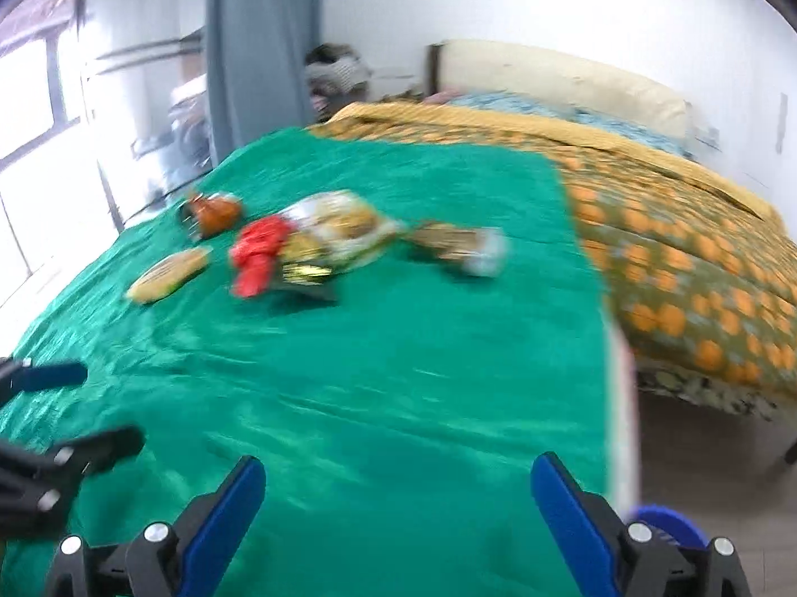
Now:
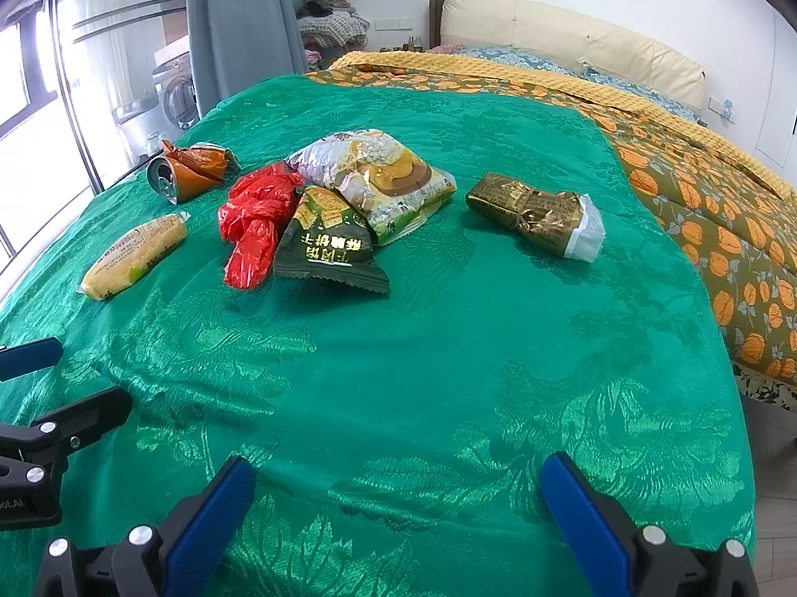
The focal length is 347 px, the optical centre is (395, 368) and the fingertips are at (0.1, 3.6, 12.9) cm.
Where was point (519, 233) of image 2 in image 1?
[443, 261]
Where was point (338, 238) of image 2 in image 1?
[311, 267]
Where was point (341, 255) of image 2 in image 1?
[313, 278]
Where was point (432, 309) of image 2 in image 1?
[367, 310]
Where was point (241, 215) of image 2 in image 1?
[247, 251]
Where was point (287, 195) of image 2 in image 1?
[280, 238]
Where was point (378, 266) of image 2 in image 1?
[337, 285]
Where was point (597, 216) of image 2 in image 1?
[494, 243]
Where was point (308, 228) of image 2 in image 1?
[292, 261]
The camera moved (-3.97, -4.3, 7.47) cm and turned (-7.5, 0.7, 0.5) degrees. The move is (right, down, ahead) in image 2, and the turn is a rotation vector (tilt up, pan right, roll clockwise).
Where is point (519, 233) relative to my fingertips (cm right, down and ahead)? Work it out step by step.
In image 1: (443, 261)
Lens distortion: too large to triangulate
Depth ≈ 19.0 cm
Right of the camera ≈ 7.5 cm
Down from the camera ≈ -8.2 cm
Offset = (right, down, depth) - fingertips = (7.5, -8.2, 19.0) - (0.1, 3.6, 12.9) = (7.4, -11.8, 6.1) cm
Between the fingers? no
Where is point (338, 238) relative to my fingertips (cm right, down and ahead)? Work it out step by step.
In image 1: (311, 267)
Lens distortion: too large to triangulate
Depth ≈ 16.1 cm
Right of the camera ≈ -2.8 cm
Down from the camera ≈ -6.4 cm
Offset = (right, down, depth) - fingertips = (-2.8, -6.4, 16.1) - (0.1, 3.6, 12.9) = (-2.9, -10.0, 3.2) cm
Between the fingers? no
